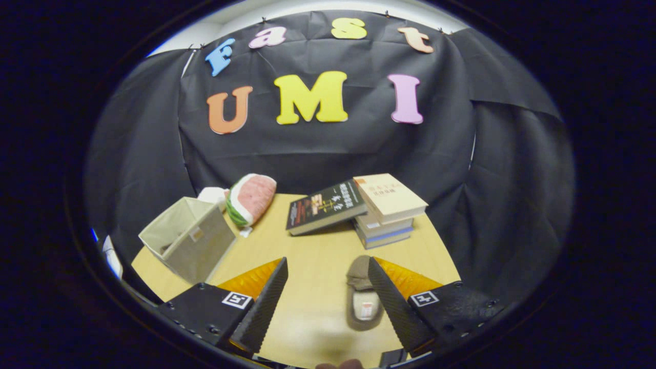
Question: Give the depth of the wooden table at (318,251) relative to the camera.
Answer: 44.0 cm

Question: How much distance separates the camera from the grey-brown shoe at (363,297)?
Answer: 25.3 cm

Question: what depth is pixel (301,217) at
Answer: 52.3 cm

Question: Estimate the distance from the camera to the watermelon-slice plush at (251,197).
Answer: 56.4 cm

Question: Tell me the distance between the dark book at (324,206) and the wooden table at (318,251).
Answer: 16.4 cm

Question: distance from camera to the dark book at (324,206)?
Answer: 52.5 cm

